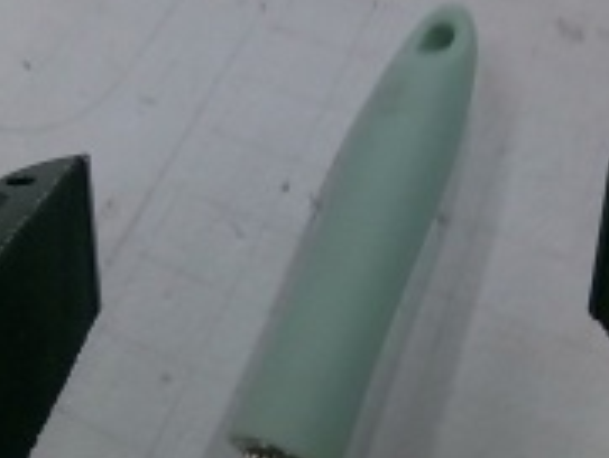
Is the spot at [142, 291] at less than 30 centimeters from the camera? yes
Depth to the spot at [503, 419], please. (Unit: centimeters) 16.3 centimeters
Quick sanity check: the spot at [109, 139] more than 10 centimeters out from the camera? yes
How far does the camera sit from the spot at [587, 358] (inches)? 6.6 inches
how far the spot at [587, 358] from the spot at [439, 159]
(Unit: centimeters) 5.5 centimeters
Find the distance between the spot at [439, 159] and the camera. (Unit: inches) 6.8 inches
